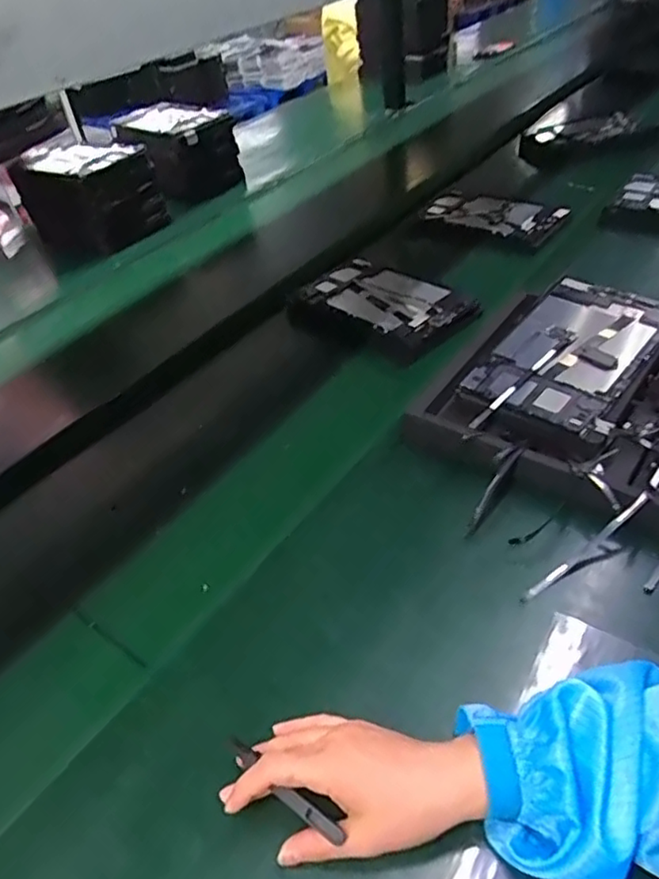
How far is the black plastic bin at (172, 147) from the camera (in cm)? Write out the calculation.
Edges: (116, 139), (235, 139)
True span ≈ 27.0 cm
Span in the image = 235 - 116 = 119 px
Focal length ≈ 620 px
Distance = focal length × true span / span in the image = 620 × 27.0 / 119 = 140.7 cm
